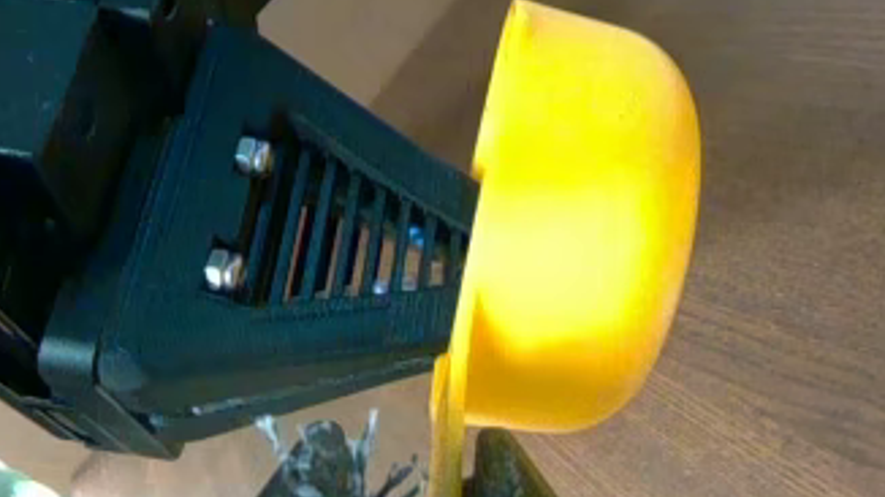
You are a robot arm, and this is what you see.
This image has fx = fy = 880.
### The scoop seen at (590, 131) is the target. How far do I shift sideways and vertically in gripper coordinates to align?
2.2cm to the right; 2.6cm up.

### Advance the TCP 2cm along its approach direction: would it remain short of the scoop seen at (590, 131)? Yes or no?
Yes.

